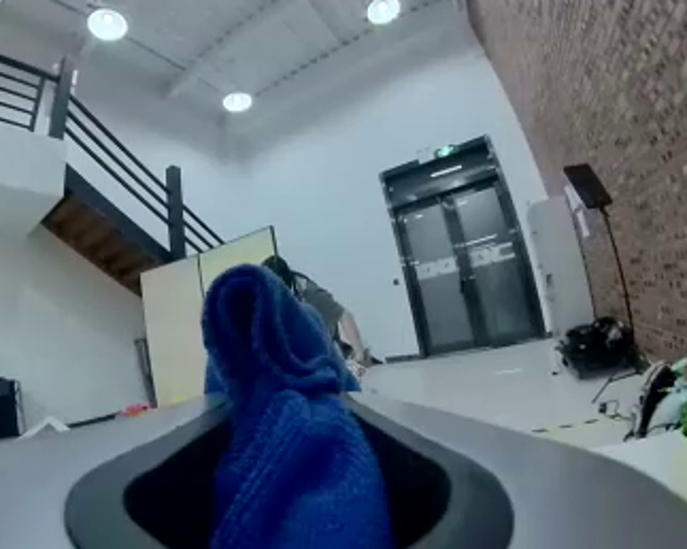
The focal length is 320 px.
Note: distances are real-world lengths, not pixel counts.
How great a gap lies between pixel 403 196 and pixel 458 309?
2.093 metres

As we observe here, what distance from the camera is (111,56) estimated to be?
4081 mm

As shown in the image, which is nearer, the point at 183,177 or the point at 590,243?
the point at 590,243

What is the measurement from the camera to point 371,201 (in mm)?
5658

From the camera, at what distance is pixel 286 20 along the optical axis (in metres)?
4.676

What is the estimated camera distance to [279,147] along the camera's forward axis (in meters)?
6.410

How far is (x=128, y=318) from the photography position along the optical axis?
4.076 metres

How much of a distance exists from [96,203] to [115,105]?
273.1cm

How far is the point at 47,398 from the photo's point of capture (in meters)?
2.810

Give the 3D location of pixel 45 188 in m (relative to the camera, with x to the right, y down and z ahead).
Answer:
(-2.764, -0.755, 2.169)

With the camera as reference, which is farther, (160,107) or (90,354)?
(160,107)

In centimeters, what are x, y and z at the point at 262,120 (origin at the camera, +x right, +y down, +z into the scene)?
(-177.9, -350.1, 660.2)

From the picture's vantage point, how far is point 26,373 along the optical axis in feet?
8.692

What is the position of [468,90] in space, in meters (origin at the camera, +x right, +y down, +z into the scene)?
(2.245, -3.083, 4.916)

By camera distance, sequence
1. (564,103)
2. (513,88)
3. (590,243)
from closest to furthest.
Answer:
(564,103) < (590,243) < (513,88)

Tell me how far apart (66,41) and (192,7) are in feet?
7.437

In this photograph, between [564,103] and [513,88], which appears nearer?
[564,103]

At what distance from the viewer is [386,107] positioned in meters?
5.506

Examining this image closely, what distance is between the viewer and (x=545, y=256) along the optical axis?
3.763 metres

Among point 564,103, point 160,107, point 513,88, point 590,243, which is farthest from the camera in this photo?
point 160,107

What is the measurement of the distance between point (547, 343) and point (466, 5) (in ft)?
18.036

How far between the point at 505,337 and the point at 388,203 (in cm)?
290.5

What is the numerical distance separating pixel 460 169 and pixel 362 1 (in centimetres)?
350.1
